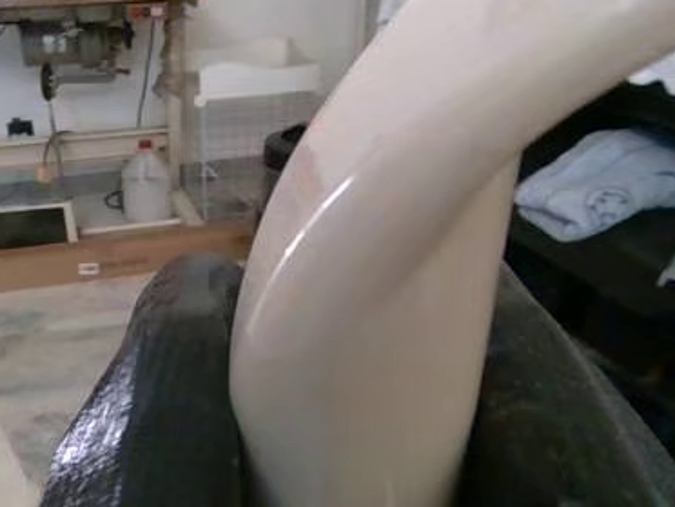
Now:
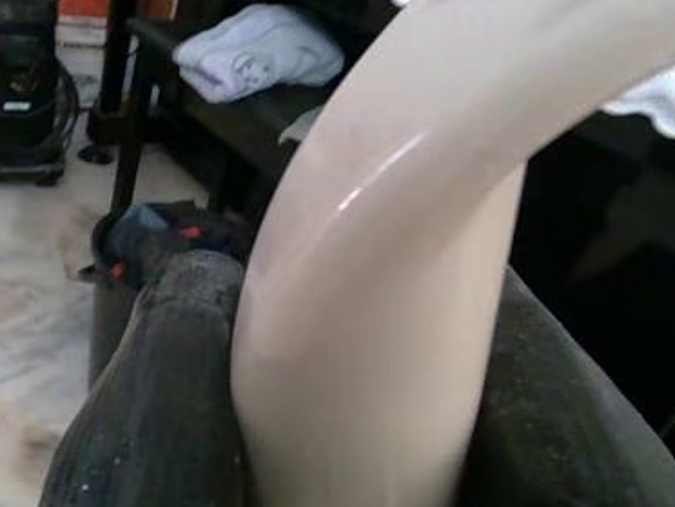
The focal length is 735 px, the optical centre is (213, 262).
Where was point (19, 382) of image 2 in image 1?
out of view
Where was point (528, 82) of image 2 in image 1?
moved
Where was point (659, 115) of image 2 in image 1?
out of view
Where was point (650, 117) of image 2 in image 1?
out of view
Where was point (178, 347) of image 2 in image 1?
on the gripper
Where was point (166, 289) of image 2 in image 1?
on the gripper
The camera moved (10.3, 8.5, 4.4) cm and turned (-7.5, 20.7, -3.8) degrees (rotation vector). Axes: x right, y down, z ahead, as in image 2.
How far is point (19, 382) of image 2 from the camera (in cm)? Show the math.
Same point in image 1: out of view, so can't triangulate
Depth by eye ≈ 110.8 cm
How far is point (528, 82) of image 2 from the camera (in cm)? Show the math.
Same point in image 1: it moved, so can't triangulate
Depth by eye ≈ 6.0 cm
